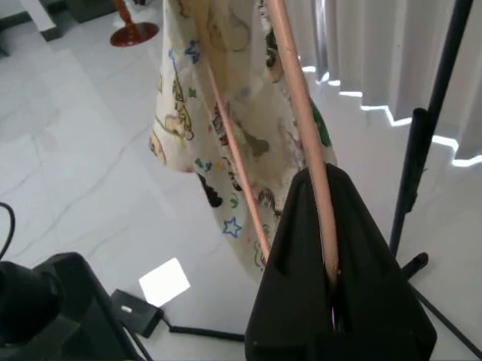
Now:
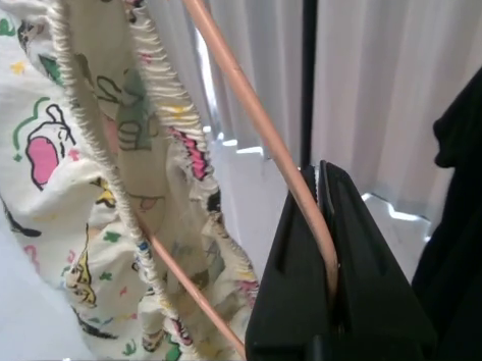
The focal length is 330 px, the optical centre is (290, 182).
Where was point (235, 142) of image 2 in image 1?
[339, 83]
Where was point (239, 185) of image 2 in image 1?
[338, 128]
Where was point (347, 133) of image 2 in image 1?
[470, 84]
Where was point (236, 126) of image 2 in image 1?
[342, 66]
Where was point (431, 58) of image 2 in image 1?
out of view
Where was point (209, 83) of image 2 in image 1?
[322, 16]
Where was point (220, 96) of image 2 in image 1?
[331, 32]
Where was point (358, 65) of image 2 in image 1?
out of view
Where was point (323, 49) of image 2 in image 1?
out of view
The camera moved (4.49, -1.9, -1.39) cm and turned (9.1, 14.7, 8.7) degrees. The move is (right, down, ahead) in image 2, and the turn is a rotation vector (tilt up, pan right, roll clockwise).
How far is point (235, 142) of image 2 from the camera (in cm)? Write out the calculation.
In image 1: (339, 83)
Lens distortion: small
With the camera's turn undone = (339, 83) rotated by (-9.1, -14.7, -8.7) degrees = (243, 138)
Disparity in x = 243 − 235 = 8 px, too small to triangulate
Depth by eye ≈ 184.6 cm
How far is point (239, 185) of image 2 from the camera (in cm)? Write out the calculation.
In image 1: (338, 128)
Lens distortion: small
With the camera's turn undone = (338, 128) rotated by (-9.1, -14.7, -8.7) degrees = (248, 181)
Disparity in x = 248 − 239 = 9 px, too small to triangulate
Depth by eye ≈ 164.0 cm
